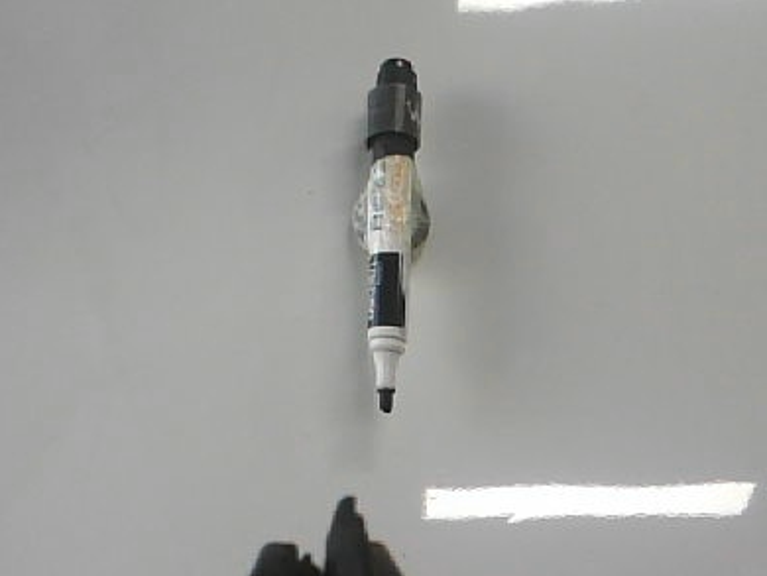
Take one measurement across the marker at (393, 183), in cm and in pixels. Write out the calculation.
Actual size ≈ 12.7 cm
Opposite edges: (393, 59), (393, 396)
Apparent size = 396 - 59 = 337 px
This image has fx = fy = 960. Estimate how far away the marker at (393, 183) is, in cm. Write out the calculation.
Distance from the camera = focal length * actual size / apparent size = 960 * 12.7 / 337 = 36.2 cm
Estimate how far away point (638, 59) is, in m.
0.391
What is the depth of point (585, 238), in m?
0.377
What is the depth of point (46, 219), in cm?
38.9
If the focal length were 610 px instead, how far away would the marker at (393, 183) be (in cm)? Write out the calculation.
Distance from the camera = focal length * actual size / apparent size = 610 * 12.7 / 337 = 23.0 cm
